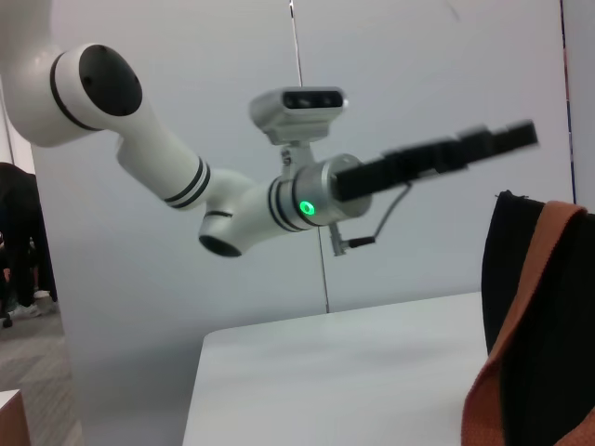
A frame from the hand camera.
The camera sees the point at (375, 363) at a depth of 63.7 centimetres.
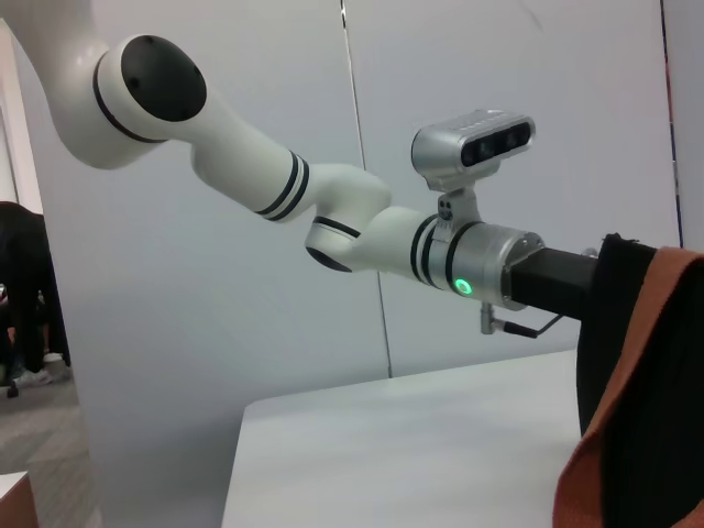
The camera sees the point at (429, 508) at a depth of 50.3 centimetres.
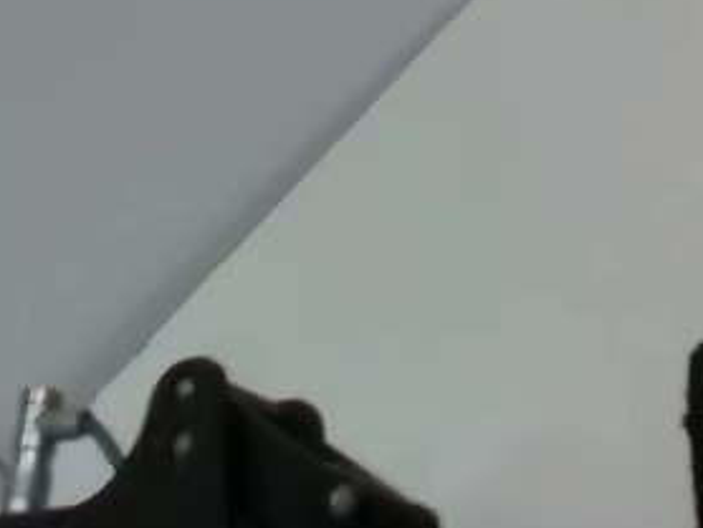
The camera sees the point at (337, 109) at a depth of 77.0 centimetres.
